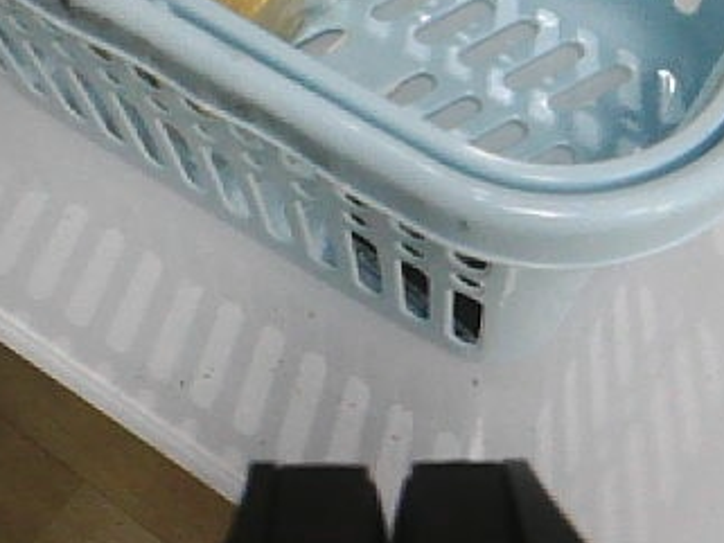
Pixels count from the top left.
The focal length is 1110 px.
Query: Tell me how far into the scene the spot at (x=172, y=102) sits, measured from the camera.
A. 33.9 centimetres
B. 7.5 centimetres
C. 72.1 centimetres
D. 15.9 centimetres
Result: A. 33.9 centimetres
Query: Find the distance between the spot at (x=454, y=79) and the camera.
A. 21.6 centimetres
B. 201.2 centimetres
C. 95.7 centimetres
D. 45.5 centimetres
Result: D. 45.5 centimetres
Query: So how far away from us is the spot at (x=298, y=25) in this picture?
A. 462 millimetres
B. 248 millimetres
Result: A. 462 millimetres
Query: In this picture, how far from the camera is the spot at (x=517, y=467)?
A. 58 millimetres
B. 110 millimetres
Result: B. 110 millimetres
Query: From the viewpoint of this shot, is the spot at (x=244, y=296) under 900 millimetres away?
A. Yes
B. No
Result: A. Yes
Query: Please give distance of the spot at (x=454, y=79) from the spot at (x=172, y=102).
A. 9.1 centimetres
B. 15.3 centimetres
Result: B. 15.3 centimetres
